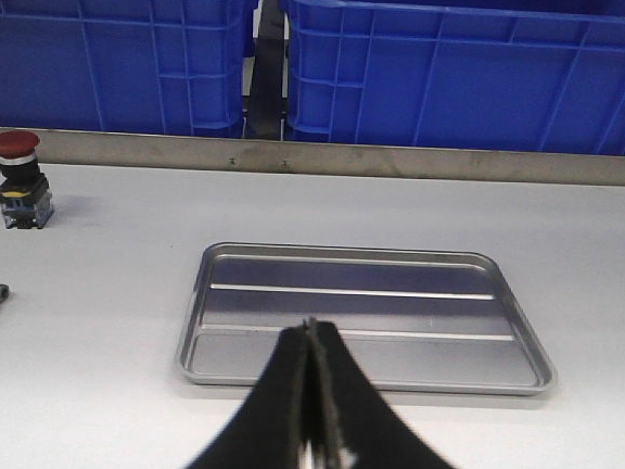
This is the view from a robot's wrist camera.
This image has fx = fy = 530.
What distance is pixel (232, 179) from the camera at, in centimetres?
55.4 centimetres

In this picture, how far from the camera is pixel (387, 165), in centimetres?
57.9 centimetres

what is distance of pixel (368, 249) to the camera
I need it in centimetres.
44.0 centimetres

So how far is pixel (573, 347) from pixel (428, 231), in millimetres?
159 millimetres

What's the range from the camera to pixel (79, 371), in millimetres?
325 millimetres

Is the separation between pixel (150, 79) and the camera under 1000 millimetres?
yes

